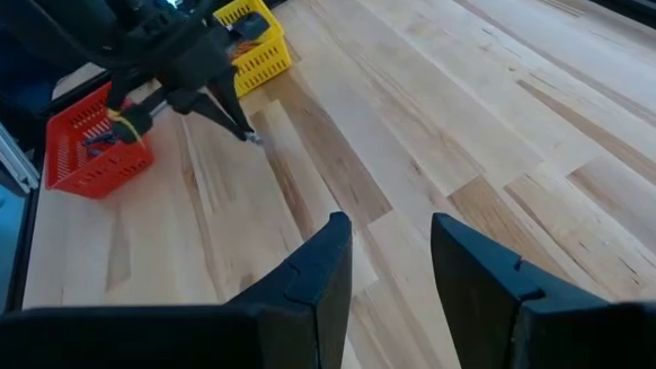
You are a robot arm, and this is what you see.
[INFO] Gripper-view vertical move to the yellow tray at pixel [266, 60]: up
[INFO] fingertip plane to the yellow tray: 0.40 metres
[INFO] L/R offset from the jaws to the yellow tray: 0.14 metres to the left
